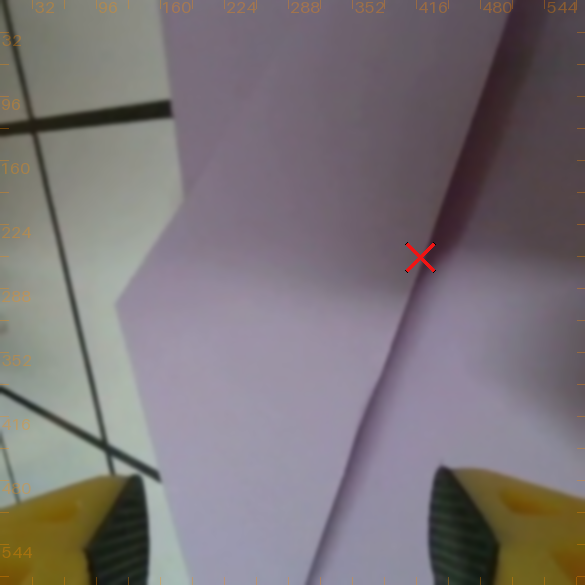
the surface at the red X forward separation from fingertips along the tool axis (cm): 3
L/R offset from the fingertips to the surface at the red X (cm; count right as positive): 2
